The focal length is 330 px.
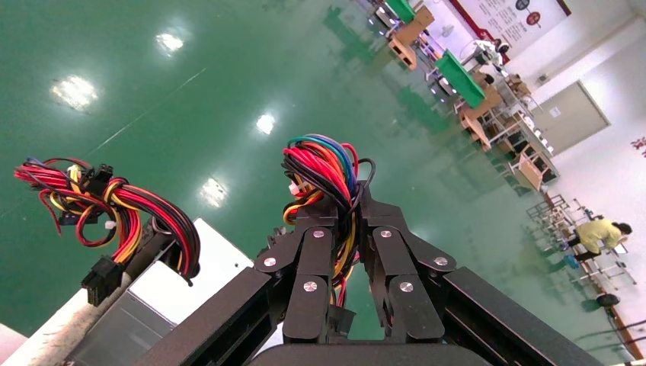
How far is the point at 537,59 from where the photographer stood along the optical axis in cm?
545.3

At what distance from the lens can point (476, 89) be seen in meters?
4.57

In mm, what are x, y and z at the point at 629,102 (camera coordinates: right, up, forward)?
(4724, 1308, 5110)

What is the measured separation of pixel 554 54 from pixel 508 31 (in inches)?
32.54

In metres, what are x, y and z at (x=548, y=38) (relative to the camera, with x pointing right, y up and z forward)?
(3.588, 2.375, 5.294)

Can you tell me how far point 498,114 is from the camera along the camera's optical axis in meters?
5.09

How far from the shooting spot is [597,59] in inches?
204.30

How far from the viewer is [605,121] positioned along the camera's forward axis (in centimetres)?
520.0

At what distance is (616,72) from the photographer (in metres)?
5.14

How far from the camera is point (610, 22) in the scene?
4.95 meters

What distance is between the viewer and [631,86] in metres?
5.08

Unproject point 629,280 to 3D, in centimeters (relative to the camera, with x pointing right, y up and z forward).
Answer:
(381.5, -117.9, 412.7)

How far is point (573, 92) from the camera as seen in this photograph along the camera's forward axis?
5299 millimetres
